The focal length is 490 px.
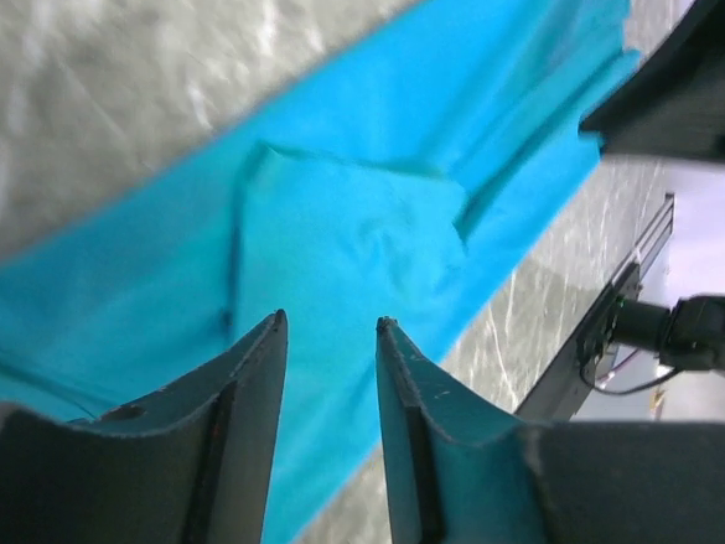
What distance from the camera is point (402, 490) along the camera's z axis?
76 mm

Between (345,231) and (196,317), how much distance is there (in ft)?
0.296

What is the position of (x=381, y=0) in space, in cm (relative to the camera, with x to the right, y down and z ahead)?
(1.0, -14.5, 25.7)

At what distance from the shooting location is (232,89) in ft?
0.672

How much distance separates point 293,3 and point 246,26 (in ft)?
0.096

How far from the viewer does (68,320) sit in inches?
6.61

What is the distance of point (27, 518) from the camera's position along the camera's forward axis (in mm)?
37

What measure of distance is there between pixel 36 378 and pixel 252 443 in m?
0.110

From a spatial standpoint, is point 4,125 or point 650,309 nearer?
point 4,125

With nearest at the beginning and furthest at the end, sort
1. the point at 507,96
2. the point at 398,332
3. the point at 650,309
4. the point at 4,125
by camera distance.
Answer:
the point at 398,332, the point at 4,125, the point at 507,96, the point at 650,309

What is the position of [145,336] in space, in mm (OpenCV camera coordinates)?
(-86, 26, 190)

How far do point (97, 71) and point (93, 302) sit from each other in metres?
0.082

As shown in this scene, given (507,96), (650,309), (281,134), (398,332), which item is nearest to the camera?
(398,332)

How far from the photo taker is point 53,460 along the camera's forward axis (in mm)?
39

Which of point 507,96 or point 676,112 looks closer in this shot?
point 676,112

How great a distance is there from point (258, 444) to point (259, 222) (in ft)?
0.424

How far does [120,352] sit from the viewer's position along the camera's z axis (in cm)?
18.3

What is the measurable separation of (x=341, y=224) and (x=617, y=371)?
2.070 ft

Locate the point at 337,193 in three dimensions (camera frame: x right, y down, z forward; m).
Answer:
(-0.013, -0.040, 0.247)

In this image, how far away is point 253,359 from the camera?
10.4 cm

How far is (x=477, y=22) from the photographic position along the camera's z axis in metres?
0.316

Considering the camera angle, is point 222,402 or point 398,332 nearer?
point 222,402

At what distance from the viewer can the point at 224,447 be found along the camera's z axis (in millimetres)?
79
